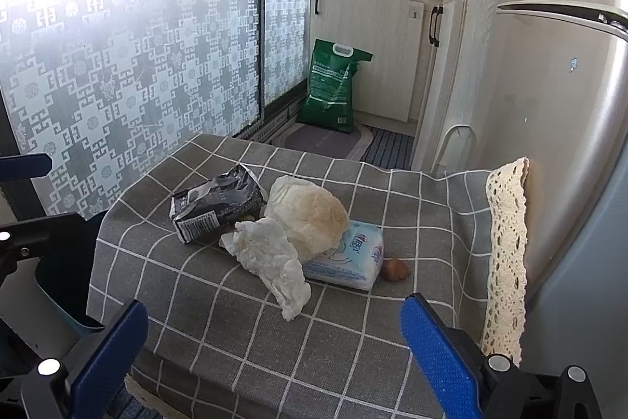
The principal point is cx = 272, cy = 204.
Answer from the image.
1. What is the 3D position of the black crumpled packet relative to the camera, given as x, y, z in inches with axes x right, y down, z forward?
(-1.6, -0.2, 9.4)
2. What are the coordinates, in inches, of the white crumpled tissue in a camera-centered frame with axes x right, y down, z forward?
(0.0, 1.4, 7.7)
3. Can you work out the 3D position of the blue-white wipes pack relative to the camera? Please use x right, y down, z forward and give the numbers in inches.
(2.0, 1.4, 8.5)
4. How is the small brown nut positioned relative to the camera? Give its x, y, z in inches, where the axes are x right, y down, z forward.
(3.5, 1.8, 8.6)
